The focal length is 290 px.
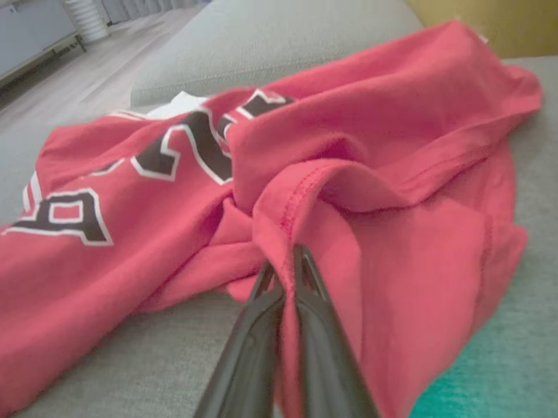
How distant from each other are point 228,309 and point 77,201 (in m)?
0.09

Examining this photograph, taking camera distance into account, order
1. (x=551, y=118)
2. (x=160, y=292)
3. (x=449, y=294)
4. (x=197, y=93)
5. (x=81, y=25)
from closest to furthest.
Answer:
1. (x=449, y=294)
2. (x=160, y=292)
3. (x=551, y=118)
4. (x=197, y=93)
5. (x=81, y=25)

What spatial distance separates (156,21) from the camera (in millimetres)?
2973

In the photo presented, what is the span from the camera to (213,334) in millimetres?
120

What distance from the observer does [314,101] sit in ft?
0.43

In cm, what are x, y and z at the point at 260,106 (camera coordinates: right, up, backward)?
(-1.0, 5.4, -15.5)

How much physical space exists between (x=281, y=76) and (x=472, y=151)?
384 millimetres

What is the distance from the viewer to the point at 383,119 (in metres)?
0.15

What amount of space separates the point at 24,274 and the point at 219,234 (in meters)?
0.09

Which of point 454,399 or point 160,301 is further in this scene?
point 160,301

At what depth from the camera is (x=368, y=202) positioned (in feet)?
0.42

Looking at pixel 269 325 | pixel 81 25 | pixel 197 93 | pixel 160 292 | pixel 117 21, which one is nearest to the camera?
pixel 269 325

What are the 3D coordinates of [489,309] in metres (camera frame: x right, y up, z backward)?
(0.079, -0.038, -0.102)

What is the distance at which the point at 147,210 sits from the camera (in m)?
0.14

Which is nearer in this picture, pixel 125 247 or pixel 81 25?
pixel 125 247

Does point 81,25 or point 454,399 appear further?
point 81,25

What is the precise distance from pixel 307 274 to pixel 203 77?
1.659ft

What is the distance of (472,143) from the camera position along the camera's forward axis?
148mm

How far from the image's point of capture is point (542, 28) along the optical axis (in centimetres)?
34.1

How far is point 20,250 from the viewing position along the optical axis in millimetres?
123

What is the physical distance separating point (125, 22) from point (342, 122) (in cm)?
418.6

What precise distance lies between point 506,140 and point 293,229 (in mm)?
149

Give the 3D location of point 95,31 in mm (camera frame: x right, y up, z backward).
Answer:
(-1752, 1702, -2837)
